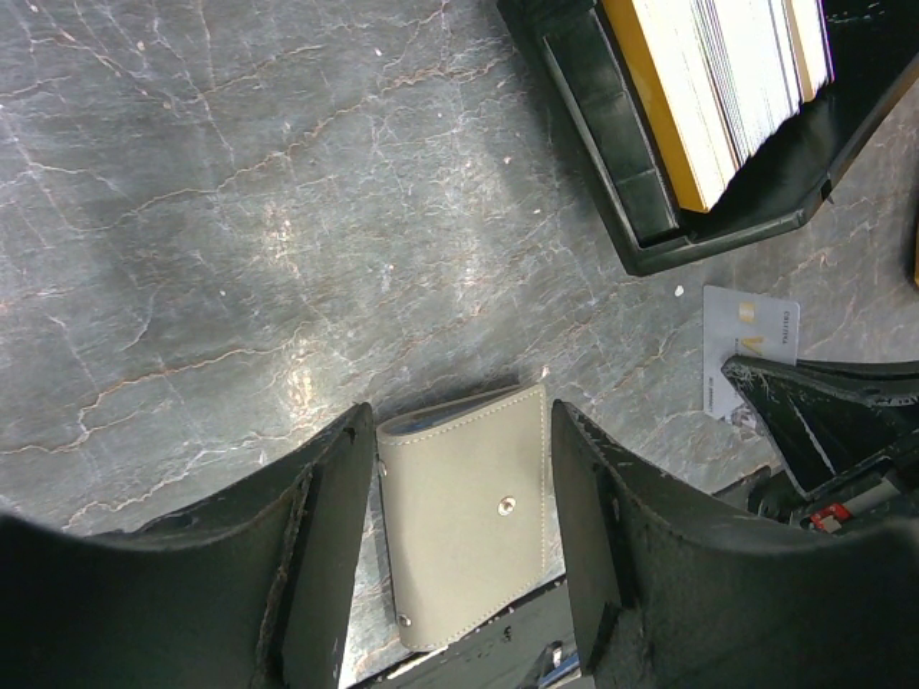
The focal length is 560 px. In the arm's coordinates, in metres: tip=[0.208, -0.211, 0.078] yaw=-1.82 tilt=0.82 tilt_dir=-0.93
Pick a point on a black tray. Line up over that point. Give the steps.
Black tray: at (566, 42)
Spot straight below the gripper: (355, 359)
Error right in the picture ≈ 0.060 m
Error up in the picture ≈ 0.105 m
Picture right, in the arm's axes = (cos(yaw), sin(yaw)) = (cos(-1.82), sin(-1.82)) = (-0.247, -0.969)
Picture up, in the arm's axes = (-sin(yaw), cos(yaw)) = (0.969, -0.247)
Move = error right · picture right + error up · picture up = 0.060 · (-0.247, -0.969) + 0.105 · (0.969, -0.247) = (0.087, -0.084) m
Goal = tip + move = (0.208, -0.211) + (0.087, -0.084) = (0.295, -0.295) m
Length of the move = √(0.087² + (-0.084)²) = 0.121 m
Lined up before the move (within 0.02 m)? 0.121 ≥ 0.02, so no
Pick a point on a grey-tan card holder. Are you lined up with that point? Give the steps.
Grey-tan card holder: at (464, 472)
Spot straight below the gripper: (355, 359)
Error right in the picture ≈ 0.038 m
Error up in the picture ≈ -0.050 m
Picture right, in the arm's axes = (cos(yaw), sin(yaw)) = (cos(-1.82), sin(-1.82)) = (-0.247, -0.969)
Picture up, in the arm's axes = (-sin(yaw), cos(yaw)) = (0.969, -0.247)
Move = error right · picture right + error up · picture up = 0.038 · (-0.247, -0.969) + (-0.050) · (0.969, -0.247) = (-0.058, -0.024) m
Goal = tip + move = (0.208, -0.211) + (-0.058, -0.024) = (0.150, -0.235) m
Length of the move = √((-0.058)² + (-0.024)²) = 0.063 m
Lined up (within 0.02 m)? 0.063 ≥ 0.02, so no
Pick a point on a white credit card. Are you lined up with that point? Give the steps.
White credit card: at (744, 323)
Spot straight below the gripper: (355, 359)
Error right in the picture ≈ 0.215 m
Error up in the picture ≈ -0.010 m (measured in the arm's xy plane; from this camera angle, the point appears above the landing spot)
Picture right, in the arm's axes = (cos(yaw), sin(yaw)) = (cos(-1.82), sin(-1.82)) = (-0.247, -0.969)
Picture up, in the arm's axes = (-sin(yaw), cos(yaw)) = (0.969, -0.247)
Move = error right · picture right + error up · picture up = 0.215 · (-0.247, -0.969) + (-0.010) · (0.969, -0.247) = (-0.063, -0.206) m
Goal = tip + move = (0.208, -0.211) + (-0.063, -0.206) = (0.145, -0.417) m
Length of the move = √((-0.063)² + (-0.206)²) = 0.215 m
Lined up (within 0.02 m)? 0.215 ≥ 0.02, so no
